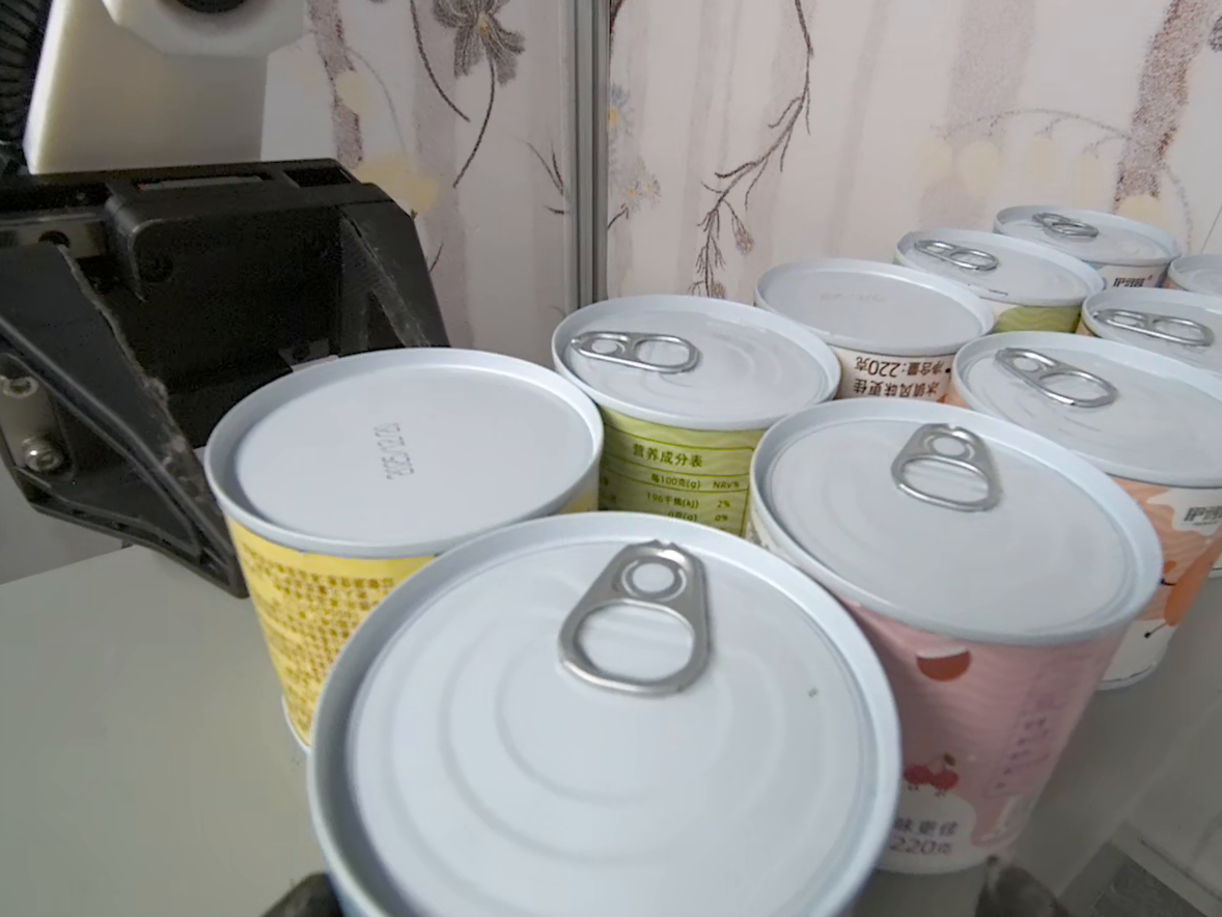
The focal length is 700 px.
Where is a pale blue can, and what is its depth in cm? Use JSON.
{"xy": [610, 757], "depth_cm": 8.8}
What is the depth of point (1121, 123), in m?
0.447
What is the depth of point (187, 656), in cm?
17.3
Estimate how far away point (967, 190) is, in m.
0.531
